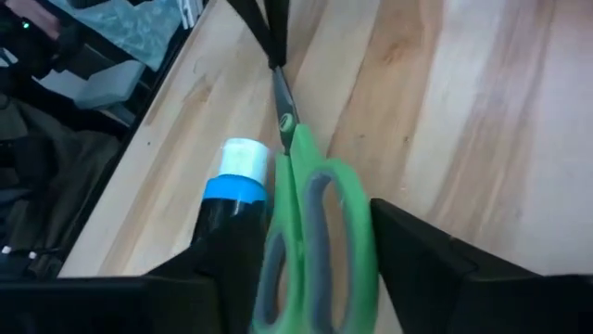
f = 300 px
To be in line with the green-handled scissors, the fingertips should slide 0.9 cm to the left.
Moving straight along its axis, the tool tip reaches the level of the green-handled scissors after 1.1 cm.
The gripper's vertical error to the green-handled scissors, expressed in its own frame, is 1.9 cm down.
